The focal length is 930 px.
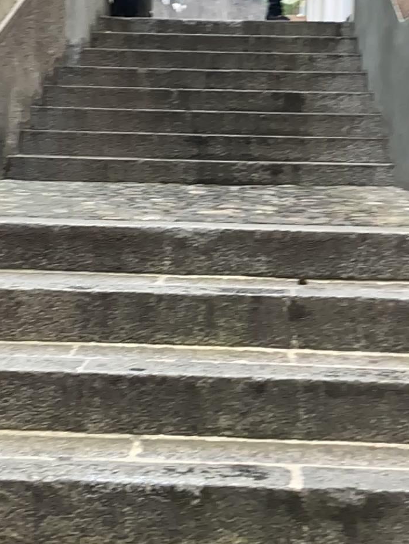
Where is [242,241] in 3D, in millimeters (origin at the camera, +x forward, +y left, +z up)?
(2968, -123, 98)

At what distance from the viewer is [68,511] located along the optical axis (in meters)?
2.07

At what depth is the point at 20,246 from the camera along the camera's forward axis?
2.96m

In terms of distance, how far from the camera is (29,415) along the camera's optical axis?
7.71ft

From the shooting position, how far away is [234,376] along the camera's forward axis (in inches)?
93.9

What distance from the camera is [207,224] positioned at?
3159mm

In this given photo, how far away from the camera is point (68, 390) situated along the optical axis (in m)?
2.38

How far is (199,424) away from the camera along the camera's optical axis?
7.61 ft

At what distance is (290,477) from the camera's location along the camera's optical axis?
6.82ft

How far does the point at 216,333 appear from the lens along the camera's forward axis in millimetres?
2585
